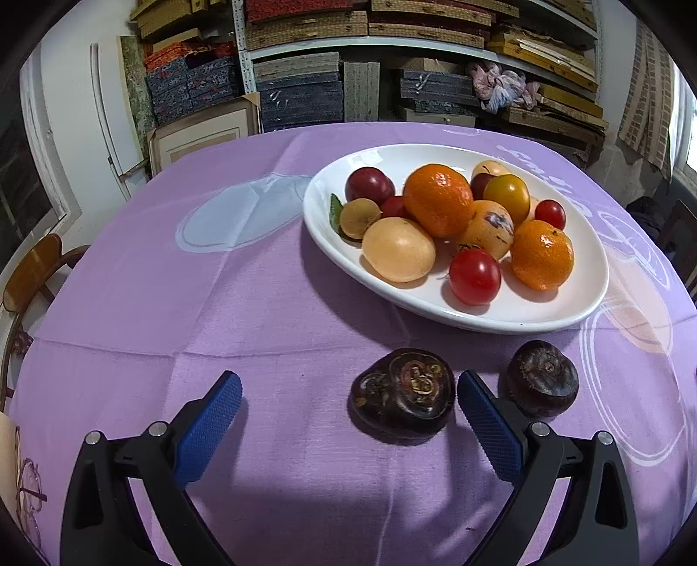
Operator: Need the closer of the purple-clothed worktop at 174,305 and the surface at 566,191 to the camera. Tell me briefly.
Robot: Closer: the purple-clothed worktop at 174,305
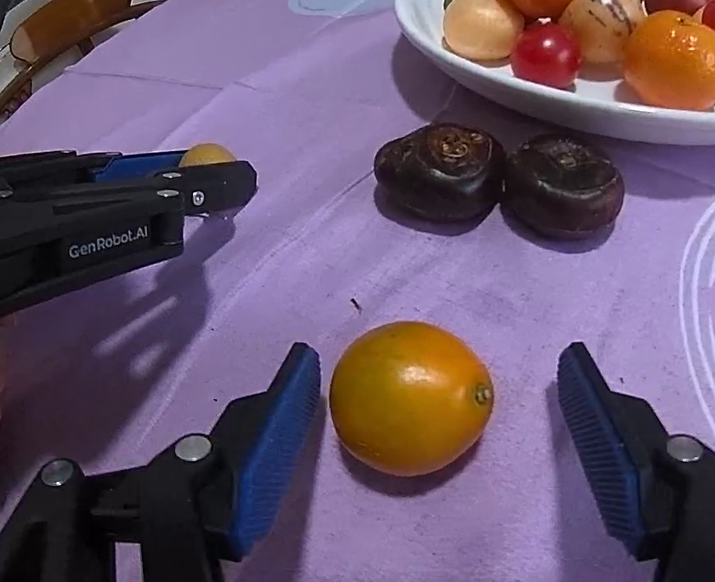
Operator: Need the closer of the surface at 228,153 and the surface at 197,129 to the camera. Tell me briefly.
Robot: Closer: the surface at 228,153
